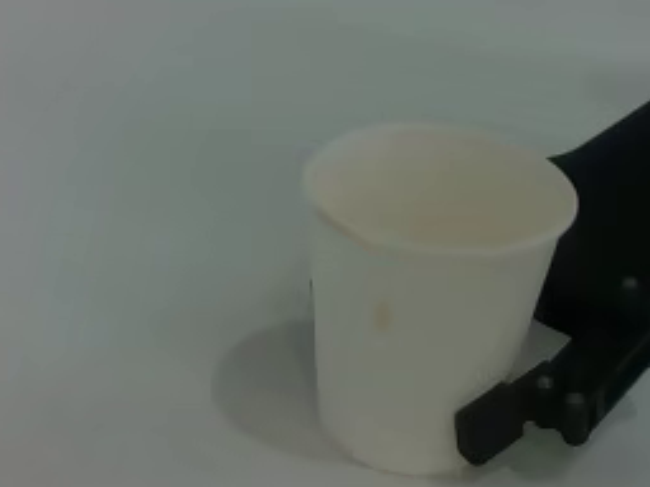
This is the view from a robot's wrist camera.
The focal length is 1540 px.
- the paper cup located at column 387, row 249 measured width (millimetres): 62
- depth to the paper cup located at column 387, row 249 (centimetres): 38.7
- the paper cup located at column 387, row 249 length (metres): 0.096
